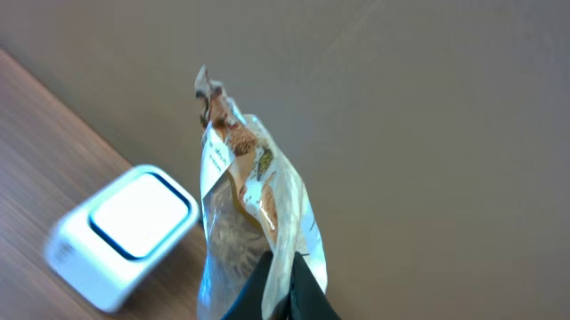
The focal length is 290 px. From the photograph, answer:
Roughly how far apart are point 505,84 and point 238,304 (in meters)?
0.291

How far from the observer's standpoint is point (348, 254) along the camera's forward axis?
0.369m

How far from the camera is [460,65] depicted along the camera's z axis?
0.832 ft

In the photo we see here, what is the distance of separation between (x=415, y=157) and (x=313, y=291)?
0.267 m

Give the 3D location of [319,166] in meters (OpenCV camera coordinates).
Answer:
(0.044, 0.009, 0.341)

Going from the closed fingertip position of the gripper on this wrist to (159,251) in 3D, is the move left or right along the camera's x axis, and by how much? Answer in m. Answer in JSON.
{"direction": "left", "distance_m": 0.124}

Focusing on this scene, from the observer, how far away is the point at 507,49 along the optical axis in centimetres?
23.8

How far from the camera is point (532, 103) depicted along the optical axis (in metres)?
0.245

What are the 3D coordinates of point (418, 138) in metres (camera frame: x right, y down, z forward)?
(0.136, -0.021, 0.289)

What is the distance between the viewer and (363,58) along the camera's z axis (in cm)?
28.1

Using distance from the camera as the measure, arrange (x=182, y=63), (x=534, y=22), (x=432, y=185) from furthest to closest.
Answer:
(x=182, y=63)
(x=432, y=185)
(x=534, y=22)

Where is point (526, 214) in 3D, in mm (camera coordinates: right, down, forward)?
(237, 54, 277)

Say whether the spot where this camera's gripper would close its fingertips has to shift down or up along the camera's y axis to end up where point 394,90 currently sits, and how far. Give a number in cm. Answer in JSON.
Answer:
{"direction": "up", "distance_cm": 10.2}

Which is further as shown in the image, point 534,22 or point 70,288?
point 70,288

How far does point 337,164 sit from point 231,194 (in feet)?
0.800

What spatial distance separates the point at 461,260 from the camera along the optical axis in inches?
12.51

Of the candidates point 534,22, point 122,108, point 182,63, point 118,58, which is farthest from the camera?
point 122,108

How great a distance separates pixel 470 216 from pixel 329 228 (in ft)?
0.504

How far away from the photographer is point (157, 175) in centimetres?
33.0

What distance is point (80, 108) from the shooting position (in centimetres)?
44.4

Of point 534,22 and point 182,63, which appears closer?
point 534,22

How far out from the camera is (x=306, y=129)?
1.082 feet

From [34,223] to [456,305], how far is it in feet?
1.593

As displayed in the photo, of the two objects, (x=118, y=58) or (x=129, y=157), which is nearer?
(x=118, y=58)

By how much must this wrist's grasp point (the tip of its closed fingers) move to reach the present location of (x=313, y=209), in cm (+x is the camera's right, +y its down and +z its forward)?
(4.0, 2.8, 26.9)

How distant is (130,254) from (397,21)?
0.333 m

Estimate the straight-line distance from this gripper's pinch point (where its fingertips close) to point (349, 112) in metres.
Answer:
0.237
